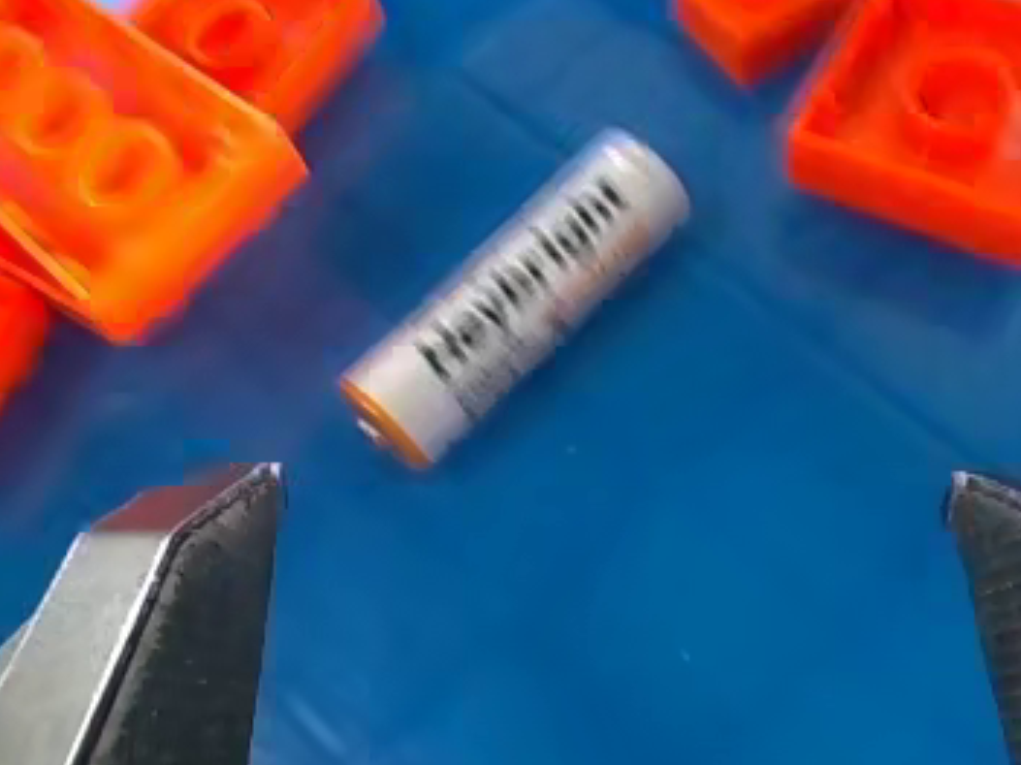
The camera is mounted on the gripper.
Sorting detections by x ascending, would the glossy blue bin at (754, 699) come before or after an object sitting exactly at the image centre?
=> after
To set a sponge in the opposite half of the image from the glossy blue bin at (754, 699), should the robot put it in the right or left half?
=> left
